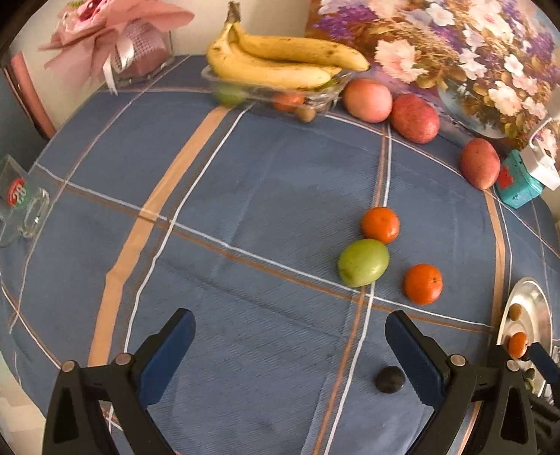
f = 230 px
### What's the range from the camera to the green fruit located at column 363, row 262?
~0.170 m.

### Say which is more distant from the camera: the small dark fruit located at column 389, row 378 or point column 455, row 344.
Point column 455, row 344.

### Less than 0.58 m between the lens and point column 202, row 89?
Yes.

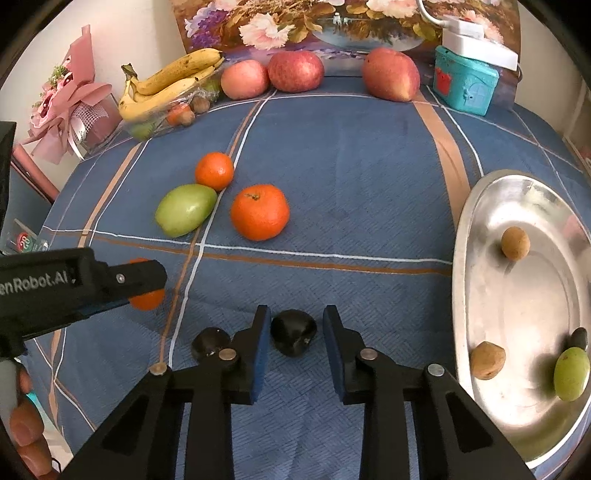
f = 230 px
### What's the range from the camera to point column 354, row 363?
~0.073 m.

### Say which is more distant from the camera: the silver tray located at column 469, row 229 or point column 274, row 182.
Point column 274, row 182.

### Less than 0.064 m between the lens and the dark fruit located at column 294, row 332?
No.

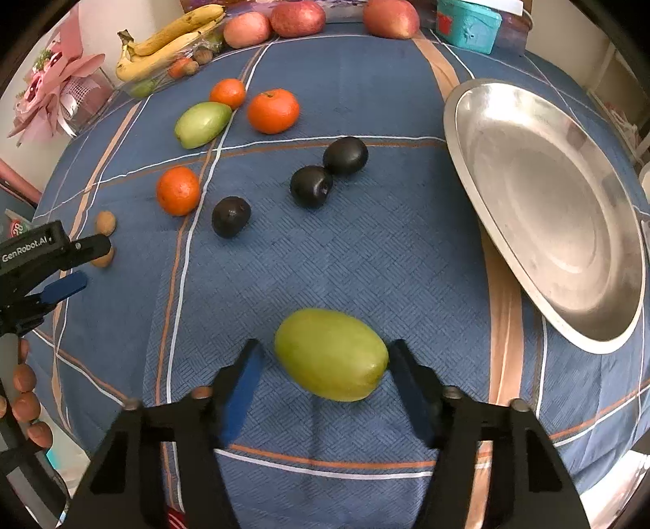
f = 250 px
### What's the range from the camera to the large green oval fruit located at column 331, row 354?
~0.096 m.

### Say which is more distant from the camera: point column 117, row 285 or point column 454, row 368.
Point column 117, row 285.

### Less than 0.06 m between the lens and point column 527, row 383?
No.

